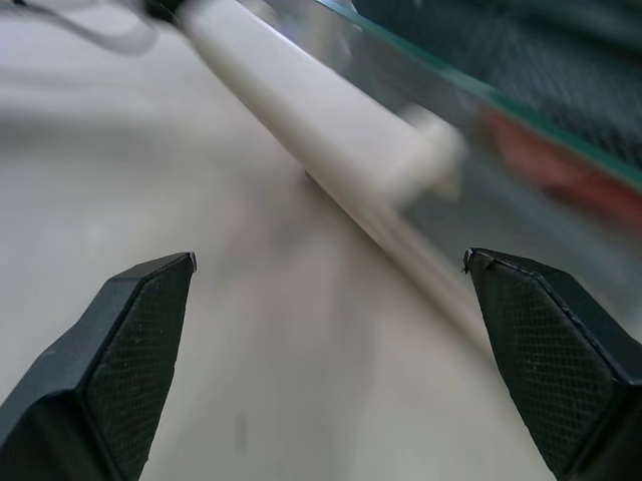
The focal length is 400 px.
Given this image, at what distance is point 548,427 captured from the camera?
0.069m

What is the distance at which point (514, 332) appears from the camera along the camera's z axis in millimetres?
80

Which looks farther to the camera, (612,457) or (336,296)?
(336,296)

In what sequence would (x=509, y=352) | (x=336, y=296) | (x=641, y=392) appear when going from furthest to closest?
(x=336, y=296)
(x=509, y=352)
(x=641, y=392)

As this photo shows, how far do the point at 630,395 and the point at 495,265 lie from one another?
3.8 centimetres

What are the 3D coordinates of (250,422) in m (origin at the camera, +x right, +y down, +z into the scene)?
(-0.026, 0.073, 0.157)

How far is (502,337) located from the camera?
85 millimetres

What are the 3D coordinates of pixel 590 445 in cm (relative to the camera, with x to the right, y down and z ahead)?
(4.2, 3.2, 6.0)

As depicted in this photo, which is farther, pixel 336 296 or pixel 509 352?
pixel 336 296

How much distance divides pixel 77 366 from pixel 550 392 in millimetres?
77

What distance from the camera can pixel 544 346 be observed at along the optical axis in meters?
0.070

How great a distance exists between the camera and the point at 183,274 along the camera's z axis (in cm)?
9.6

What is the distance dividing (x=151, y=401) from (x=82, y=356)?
0.020 m

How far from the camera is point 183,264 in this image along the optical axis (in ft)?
0.316

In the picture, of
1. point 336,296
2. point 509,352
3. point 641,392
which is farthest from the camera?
point 336,296

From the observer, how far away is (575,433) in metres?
0.063

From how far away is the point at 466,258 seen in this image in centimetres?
10.5

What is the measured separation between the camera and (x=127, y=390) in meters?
0.066

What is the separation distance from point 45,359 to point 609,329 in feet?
0.292

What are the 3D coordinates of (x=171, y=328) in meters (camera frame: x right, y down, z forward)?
(-0.032, 0.019, 0.086)
